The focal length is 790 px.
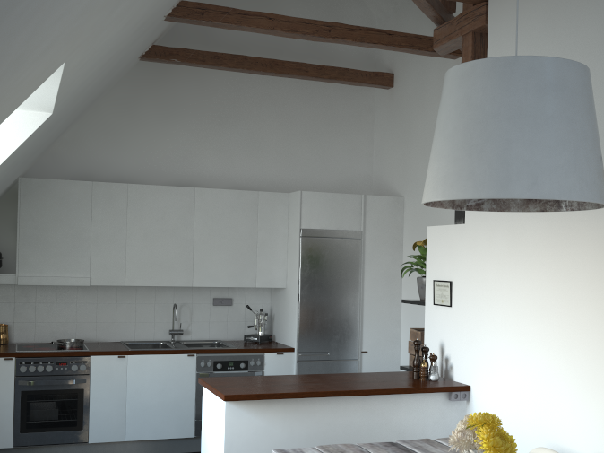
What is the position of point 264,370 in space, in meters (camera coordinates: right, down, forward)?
(-0.34, 1.31, 7.17)

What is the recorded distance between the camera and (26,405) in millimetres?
6502

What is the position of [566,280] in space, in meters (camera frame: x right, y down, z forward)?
(1.47, 0.30, 4.34)

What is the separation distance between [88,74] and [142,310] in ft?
10.5

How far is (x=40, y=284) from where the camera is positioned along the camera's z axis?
22.4ft

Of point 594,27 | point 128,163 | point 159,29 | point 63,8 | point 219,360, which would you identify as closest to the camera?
point 63,8

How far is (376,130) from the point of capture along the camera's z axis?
837cm

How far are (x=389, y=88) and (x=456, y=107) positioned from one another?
209 inches

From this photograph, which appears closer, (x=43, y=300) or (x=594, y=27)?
(x=594, y=27)

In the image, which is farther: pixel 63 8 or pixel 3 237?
pixel 3 237

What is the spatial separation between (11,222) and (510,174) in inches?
220

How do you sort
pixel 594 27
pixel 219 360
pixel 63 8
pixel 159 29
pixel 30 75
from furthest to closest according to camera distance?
1. pixel 219 360
2. pixel 159 29
3. pixel 594 27
4. pixel 30 75
5. pixel 63 8

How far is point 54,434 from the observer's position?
656 cm

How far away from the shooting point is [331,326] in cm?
737

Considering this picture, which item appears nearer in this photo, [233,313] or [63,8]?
[63,8]

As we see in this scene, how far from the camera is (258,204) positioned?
7.50 metres

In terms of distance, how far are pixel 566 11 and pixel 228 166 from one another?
13.5 ft

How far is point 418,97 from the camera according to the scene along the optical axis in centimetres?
752

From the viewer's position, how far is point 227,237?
739 cm

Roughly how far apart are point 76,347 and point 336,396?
116 inches

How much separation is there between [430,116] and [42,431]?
4320 mm

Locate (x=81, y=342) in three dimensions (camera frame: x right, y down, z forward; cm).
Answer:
(-193, 102, 701)

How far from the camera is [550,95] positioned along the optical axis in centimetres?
276
